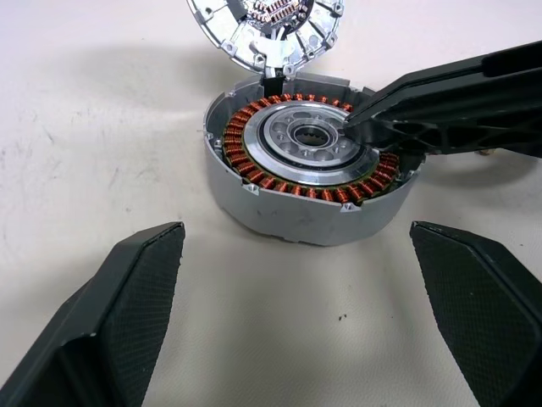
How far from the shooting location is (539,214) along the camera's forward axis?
15.7 centimetres

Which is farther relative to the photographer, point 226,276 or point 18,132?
point 18,132

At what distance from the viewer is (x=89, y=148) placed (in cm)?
16.4

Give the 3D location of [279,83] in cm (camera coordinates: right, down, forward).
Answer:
(0.4, -6.2, 17.2)

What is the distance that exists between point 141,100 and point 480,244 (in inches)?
7.34

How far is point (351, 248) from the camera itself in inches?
5.34

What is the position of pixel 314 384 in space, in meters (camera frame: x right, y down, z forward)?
(0.013, 0.055, 0.100)

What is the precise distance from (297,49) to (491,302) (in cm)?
15.2

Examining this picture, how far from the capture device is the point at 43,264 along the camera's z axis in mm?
120

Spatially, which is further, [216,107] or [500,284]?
[216,107]

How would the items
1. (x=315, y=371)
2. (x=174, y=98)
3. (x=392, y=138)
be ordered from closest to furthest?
(x=315, y=371)
(x=392, y=138)
(x=174, y=98)

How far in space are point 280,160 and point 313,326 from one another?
6.3 centimetres

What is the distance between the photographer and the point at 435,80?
11.7 cm

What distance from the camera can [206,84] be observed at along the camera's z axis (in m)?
0.212

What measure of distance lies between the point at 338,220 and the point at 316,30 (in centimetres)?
11.7

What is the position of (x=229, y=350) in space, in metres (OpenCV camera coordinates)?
(-0.013, 0.046, 0.105)

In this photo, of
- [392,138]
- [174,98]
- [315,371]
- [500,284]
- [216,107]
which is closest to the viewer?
[500,284]

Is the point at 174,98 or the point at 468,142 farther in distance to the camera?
the point at 174,98

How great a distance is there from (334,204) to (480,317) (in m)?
0.053

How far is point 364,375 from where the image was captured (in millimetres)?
102

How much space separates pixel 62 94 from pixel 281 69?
0.424 feet

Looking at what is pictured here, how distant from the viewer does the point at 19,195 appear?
14.1 centimetres

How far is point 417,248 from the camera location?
0.325 ft
